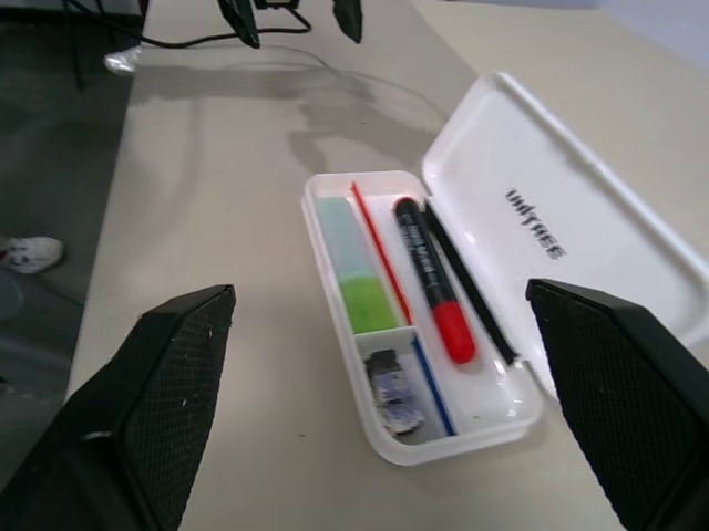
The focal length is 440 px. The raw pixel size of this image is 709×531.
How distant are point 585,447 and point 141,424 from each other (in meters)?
0.074

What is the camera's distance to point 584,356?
79 millimetres

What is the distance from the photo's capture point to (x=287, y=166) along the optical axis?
364mm

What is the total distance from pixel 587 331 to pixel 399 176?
0.264 m

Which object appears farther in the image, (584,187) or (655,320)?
(584,187)

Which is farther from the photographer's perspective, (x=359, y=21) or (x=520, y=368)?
(x=359, y=21)

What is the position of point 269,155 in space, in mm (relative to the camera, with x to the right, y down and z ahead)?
(-67, -93, 369)

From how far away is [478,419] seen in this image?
0.719ft

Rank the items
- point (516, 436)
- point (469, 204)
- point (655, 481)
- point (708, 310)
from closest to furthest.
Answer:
point (655, 481)
point (708, 310)
point (516, 436)
point (469, 204)

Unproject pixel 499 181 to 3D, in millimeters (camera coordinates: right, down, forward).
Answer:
(93, -52, 272)

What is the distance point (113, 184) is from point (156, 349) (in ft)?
0.993

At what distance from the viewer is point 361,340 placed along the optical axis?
0.236 metres

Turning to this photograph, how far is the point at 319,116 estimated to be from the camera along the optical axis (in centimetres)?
41.1

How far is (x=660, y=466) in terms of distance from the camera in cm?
6.0

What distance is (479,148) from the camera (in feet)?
0.937

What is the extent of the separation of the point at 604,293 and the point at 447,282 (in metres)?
0.181

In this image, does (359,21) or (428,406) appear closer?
(428,406)

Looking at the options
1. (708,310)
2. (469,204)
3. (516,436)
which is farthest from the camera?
(469,204)

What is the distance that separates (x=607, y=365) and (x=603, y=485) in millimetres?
20

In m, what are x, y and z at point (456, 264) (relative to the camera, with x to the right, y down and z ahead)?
(0.070, 0.000, 0.283)

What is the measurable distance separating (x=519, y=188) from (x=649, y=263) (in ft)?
0.288

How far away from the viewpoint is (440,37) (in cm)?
57.7

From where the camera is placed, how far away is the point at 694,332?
170 mm
